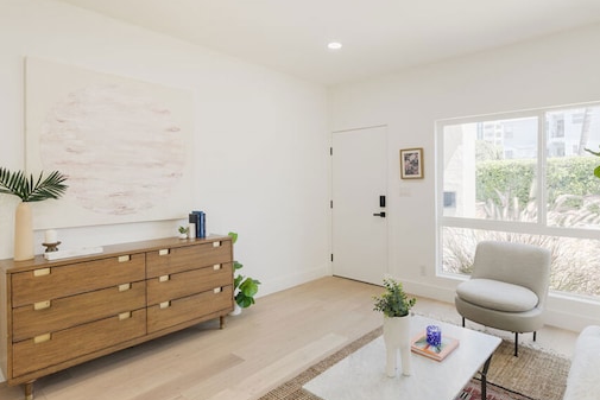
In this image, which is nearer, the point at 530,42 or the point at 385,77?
the point at 530,42

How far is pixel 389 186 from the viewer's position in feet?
13.9

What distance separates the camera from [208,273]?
3.10m

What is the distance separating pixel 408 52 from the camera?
3.47 meters

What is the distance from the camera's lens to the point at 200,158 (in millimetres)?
3472

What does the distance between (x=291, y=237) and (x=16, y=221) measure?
107 inches

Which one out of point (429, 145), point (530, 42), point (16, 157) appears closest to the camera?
point (16, 157)

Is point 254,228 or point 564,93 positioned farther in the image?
point 254,228

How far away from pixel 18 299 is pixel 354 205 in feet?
11.5

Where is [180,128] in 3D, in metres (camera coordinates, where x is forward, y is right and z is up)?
(3.28, -1.14, 0.69)

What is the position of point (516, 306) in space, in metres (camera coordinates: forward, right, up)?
(2.45, 1.62, -0.80)

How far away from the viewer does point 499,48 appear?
3242 mm

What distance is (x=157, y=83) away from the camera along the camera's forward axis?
314cm

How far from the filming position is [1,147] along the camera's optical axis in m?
2.47

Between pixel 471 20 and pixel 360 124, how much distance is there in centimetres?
193

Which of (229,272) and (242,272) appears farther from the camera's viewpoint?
(242,272)

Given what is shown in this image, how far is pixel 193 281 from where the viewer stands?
118 inches

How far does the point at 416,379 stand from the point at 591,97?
9.50 feet

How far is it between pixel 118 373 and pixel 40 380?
49cm

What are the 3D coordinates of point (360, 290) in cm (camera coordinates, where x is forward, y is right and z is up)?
(423, 77, -113)

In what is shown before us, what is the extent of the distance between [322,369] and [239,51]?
311 cm

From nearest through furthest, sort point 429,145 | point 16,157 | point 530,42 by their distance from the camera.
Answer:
point 16,157 → point 530,42 → point 429,145

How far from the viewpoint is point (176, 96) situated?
3.24 meters
